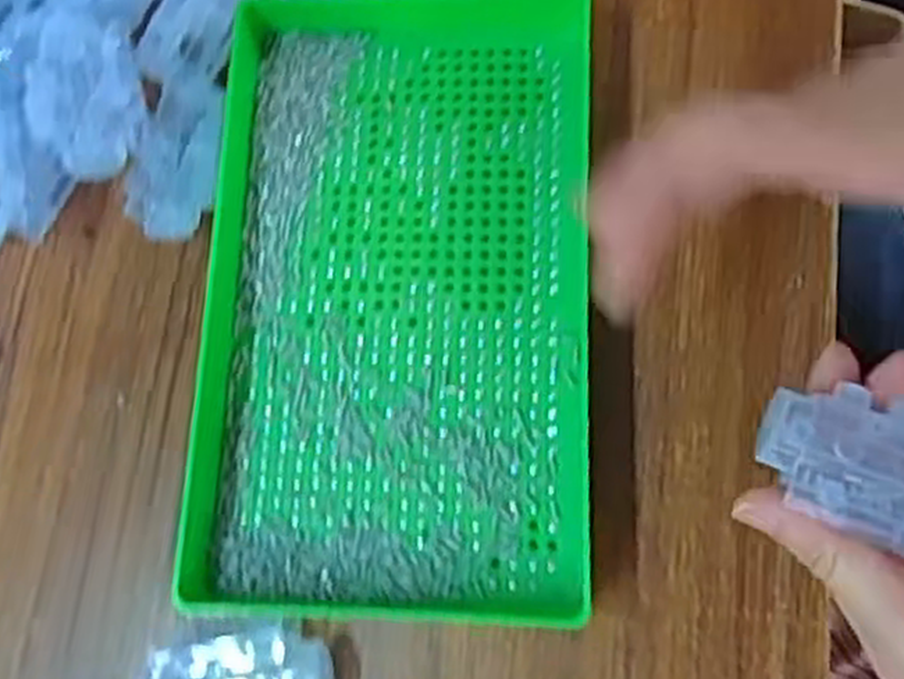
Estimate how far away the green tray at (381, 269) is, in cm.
40.9
